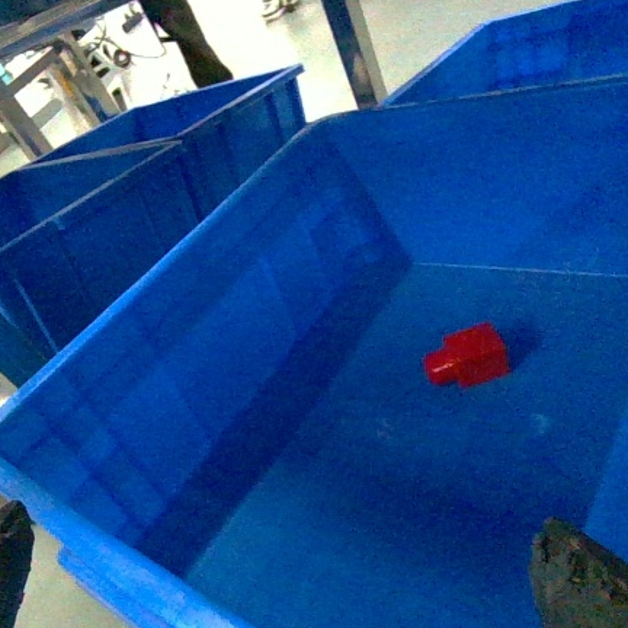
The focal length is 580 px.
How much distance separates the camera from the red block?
431 millimeters

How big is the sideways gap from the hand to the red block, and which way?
right by 163 millimeters

